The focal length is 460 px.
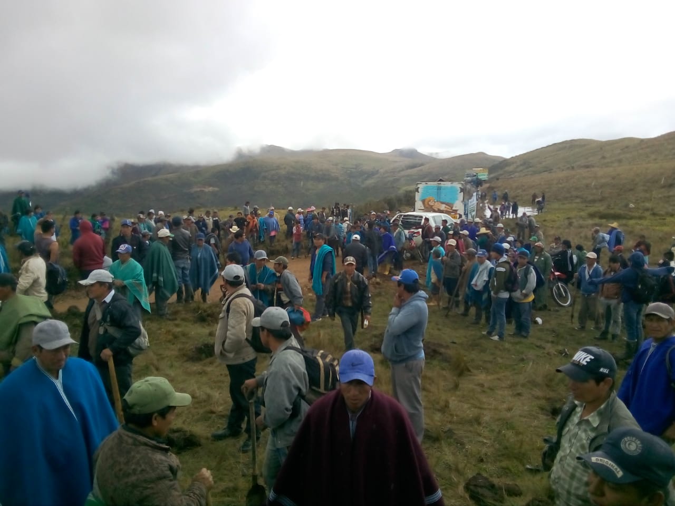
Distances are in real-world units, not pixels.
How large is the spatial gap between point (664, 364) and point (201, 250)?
8854 mm

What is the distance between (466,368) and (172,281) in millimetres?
5957

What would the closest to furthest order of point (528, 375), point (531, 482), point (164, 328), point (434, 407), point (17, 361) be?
point (17, 361)
point (531, 482)
point (434, 407)
point (528, 375)
point (164, 328)

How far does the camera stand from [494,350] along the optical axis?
9023 millimetres

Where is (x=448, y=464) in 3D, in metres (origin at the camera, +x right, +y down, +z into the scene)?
(1.21, 2.30, 5.01)

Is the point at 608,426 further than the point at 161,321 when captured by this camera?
No

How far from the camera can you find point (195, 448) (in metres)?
5.22

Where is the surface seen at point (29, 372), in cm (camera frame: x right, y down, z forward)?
(-190, 74, 285)

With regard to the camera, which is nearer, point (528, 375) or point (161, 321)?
point (528, 375)

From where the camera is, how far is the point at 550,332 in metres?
10.4

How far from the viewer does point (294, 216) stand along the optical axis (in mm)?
19781

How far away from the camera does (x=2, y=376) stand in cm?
565

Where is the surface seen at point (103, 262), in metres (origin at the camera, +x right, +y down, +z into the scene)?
(-4.25, 0.17, 8.36)

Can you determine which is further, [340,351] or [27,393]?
[340,351]

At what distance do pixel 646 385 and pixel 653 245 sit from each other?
20511 mm

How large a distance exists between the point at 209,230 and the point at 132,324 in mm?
13379

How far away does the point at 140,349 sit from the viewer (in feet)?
14.9

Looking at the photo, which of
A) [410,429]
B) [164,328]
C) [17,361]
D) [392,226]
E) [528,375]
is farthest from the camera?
[392,226]

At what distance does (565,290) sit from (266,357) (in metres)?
8.74

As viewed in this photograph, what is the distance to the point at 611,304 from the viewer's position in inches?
369

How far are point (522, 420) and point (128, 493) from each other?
530 centimetres

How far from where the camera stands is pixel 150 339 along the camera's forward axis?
28.6ft

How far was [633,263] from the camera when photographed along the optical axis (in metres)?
8.14
